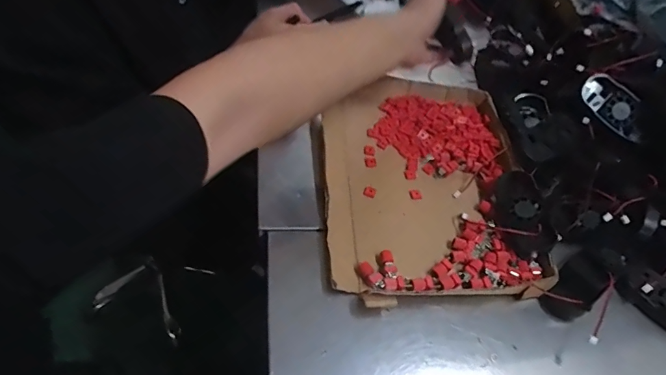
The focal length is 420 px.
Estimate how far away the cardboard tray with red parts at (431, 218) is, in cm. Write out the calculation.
Opposite edges: (329, 272), (557, 273)
Physical size ≈ 29.0 cm
Size in the image = √((557 - 329)² + (273 - 272)²) = 228 px
Depth = focal length · physical size / size in the image = 420 · 29.0 / 228 = 53.4 cm
